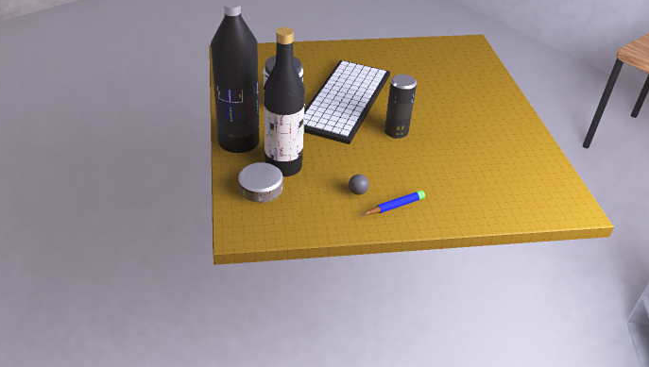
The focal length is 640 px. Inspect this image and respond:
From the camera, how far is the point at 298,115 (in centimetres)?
118.6

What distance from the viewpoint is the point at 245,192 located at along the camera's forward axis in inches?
47.40

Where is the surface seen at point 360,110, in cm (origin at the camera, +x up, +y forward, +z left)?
(16.2, 142.5, -7.9)

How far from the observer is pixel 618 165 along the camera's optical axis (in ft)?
8.895

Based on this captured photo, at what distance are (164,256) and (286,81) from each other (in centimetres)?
125.5

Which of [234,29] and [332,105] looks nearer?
[234,29]

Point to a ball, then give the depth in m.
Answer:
(358, 184), 1.216 m

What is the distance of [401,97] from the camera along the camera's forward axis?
1.308m

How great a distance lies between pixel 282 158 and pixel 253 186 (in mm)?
88

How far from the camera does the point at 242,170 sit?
4.028ft

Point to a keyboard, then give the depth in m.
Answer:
(344, 101), 1.450 m

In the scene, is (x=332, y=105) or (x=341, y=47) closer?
(x=332, y=105)

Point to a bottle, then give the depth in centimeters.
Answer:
[235, 82], 120.7 centimeters

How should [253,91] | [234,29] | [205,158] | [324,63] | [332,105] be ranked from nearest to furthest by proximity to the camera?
[234,29], [253,91], [332,105], [324,63], [205,158]

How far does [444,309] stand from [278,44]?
1279 millimetres

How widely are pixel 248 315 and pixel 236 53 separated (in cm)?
110.1

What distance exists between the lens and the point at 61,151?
260.6cm

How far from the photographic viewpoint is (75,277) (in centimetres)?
211.8

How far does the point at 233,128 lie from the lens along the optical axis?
4.197 feet

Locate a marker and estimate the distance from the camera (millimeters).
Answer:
[396, 203], 1209 millimeters

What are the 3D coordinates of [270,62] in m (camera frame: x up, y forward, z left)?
(0.265, 1.398, 0.118)
